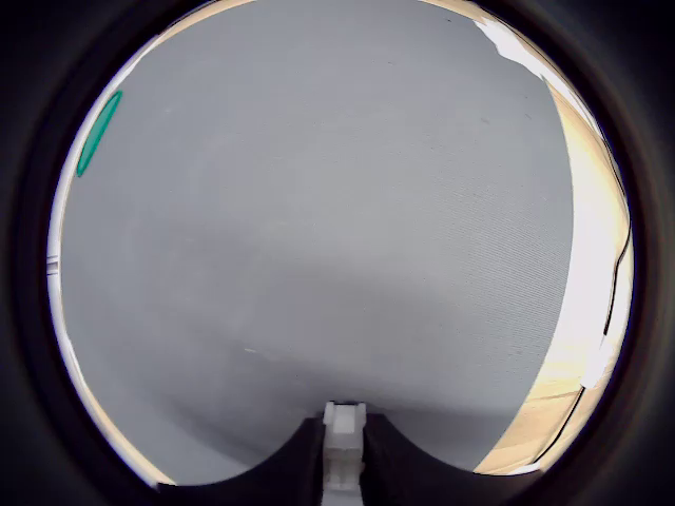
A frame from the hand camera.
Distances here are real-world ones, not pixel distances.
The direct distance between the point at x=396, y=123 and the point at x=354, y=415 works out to 8.6 centimetres.
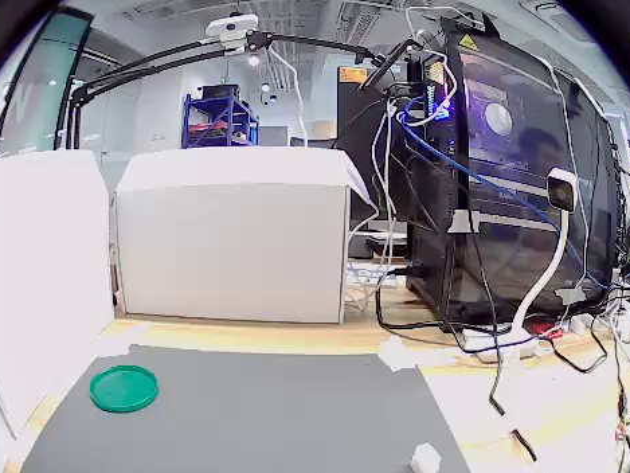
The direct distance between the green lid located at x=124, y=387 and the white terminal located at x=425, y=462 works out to 29.9 centimetres.
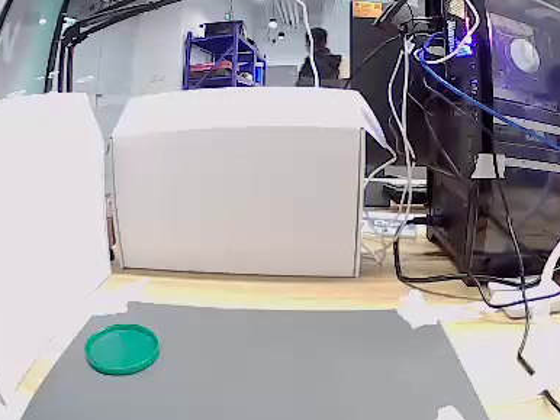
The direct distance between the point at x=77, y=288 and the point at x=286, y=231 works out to 28.6 centimetres.
